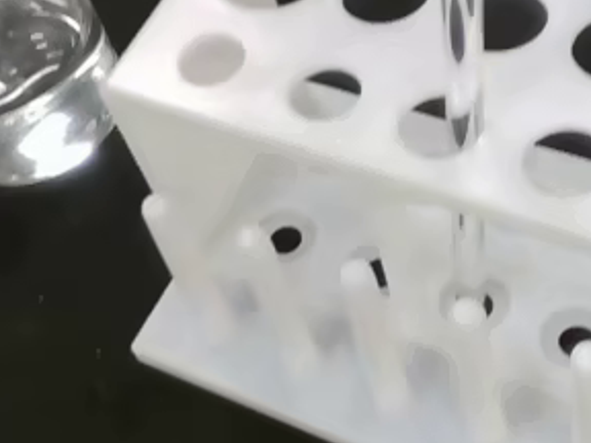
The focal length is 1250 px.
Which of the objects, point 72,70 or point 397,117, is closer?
point 397,117

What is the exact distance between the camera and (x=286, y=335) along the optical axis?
0.320 m

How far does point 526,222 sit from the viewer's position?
25.4 centimetres

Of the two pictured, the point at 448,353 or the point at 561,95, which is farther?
the point at 448,353

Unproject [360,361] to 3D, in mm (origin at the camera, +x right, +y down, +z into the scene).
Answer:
(17, 37, 334)

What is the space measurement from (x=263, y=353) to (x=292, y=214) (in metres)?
0.046

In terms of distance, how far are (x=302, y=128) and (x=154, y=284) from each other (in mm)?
110

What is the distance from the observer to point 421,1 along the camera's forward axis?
31.0 cm

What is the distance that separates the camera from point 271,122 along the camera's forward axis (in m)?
0.279

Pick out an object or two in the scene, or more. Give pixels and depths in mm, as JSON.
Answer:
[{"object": "white test tube rack", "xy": [185, 138], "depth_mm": 303}]

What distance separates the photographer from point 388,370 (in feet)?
1.007

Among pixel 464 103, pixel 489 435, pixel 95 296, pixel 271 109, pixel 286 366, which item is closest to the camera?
pixel 464 103

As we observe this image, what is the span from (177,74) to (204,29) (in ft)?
0.047

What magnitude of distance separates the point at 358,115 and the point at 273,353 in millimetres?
91

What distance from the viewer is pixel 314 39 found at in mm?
290

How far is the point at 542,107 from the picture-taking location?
265mm

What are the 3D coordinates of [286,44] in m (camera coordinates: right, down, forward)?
(-0.002, -0.042, 0.291)

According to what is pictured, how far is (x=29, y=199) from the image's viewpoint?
39.5cm
